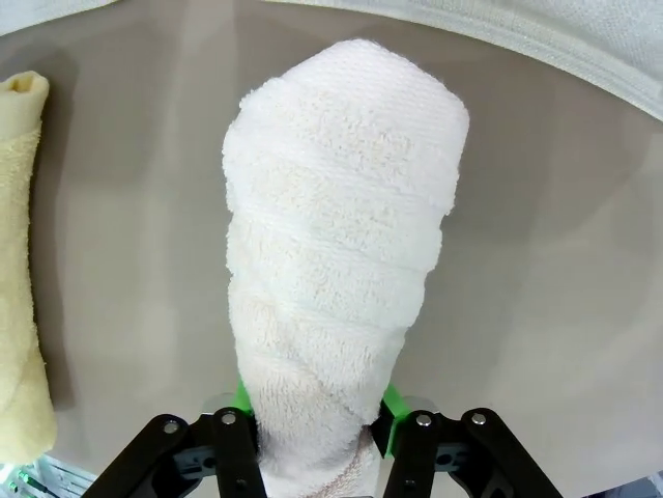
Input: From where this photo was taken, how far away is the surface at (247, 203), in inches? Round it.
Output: Looks like 4 inches.
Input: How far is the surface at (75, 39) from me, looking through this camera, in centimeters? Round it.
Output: Roughly 13 centimeters from the viewpoint.
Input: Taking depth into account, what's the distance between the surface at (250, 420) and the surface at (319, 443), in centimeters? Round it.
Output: It comes to 2 centimeters.
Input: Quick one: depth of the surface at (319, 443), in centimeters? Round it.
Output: 11 centimeters, roughly.
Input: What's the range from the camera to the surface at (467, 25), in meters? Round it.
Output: Depth: 0.13 meters.
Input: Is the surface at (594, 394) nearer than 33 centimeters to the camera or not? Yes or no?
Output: Yes.
